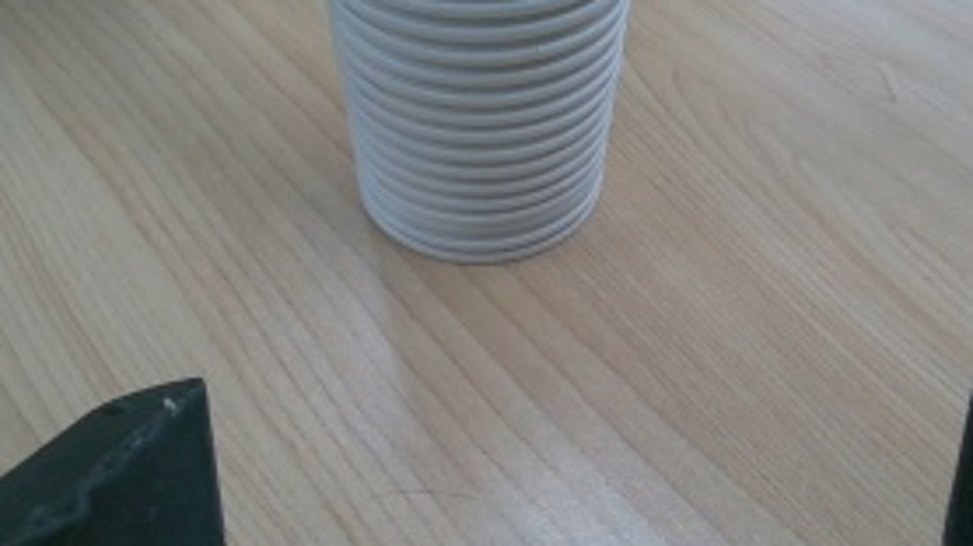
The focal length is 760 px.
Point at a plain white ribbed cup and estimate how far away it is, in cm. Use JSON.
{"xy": [481, 22], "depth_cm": 15.4}
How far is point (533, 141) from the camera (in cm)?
18.2
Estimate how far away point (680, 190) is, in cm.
23.1
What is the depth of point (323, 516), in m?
0.171
